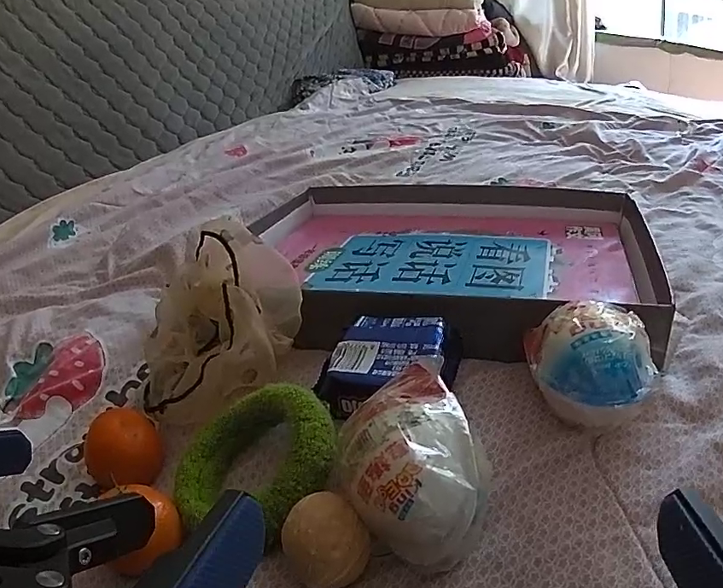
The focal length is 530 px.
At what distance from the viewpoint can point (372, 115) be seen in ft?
3.151

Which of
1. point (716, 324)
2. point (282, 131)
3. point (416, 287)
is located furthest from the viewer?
point (282, 131)

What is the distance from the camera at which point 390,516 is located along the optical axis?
14.9cm

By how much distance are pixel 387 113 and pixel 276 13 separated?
0.713 metres

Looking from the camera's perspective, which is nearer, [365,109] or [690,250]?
[690,250]

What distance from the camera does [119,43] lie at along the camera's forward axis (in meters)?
0.889

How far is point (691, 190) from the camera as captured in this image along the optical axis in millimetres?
503

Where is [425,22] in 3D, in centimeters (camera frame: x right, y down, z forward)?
(20.0, -105.3, 182.6)

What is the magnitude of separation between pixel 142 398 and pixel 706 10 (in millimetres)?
3783

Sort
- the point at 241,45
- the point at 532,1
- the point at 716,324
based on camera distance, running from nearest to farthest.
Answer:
the point at 716,324 < the point at 241,45 < the point at 532,1

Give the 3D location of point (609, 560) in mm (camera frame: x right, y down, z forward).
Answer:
(82, 91, 147)

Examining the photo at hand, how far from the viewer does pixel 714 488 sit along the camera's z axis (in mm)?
158

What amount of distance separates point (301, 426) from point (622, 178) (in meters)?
0.528

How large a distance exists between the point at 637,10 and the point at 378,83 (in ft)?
7.837

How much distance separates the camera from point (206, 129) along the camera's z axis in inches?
45.20

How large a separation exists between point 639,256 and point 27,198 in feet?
2.816

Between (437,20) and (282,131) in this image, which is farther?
(437,20)

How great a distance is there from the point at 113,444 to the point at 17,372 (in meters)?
0.176

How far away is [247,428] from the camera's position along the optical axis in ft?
0.739

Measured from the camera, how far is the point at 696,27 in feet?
8.585

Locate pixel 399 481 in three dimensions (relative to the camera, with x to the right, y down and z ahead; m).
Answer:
(0.010, 0.056, 0.150)

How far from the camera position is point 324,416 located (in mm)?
203

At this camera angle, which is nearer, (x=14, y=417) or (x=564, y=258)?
(x=14, y=417)
